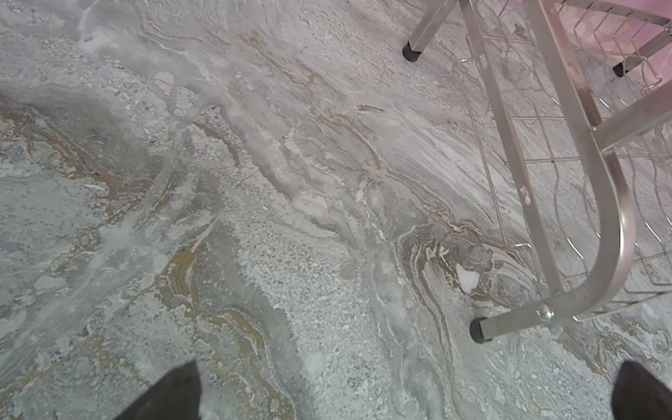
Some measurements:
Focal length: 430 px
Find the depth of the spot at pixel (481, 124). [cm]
37.9
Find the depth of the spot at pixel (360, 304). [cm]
29.4
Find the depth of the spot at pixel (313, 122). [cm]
32.5
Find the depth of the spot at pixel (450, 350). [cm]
30.4
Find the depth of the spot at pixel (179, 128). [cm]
29.3
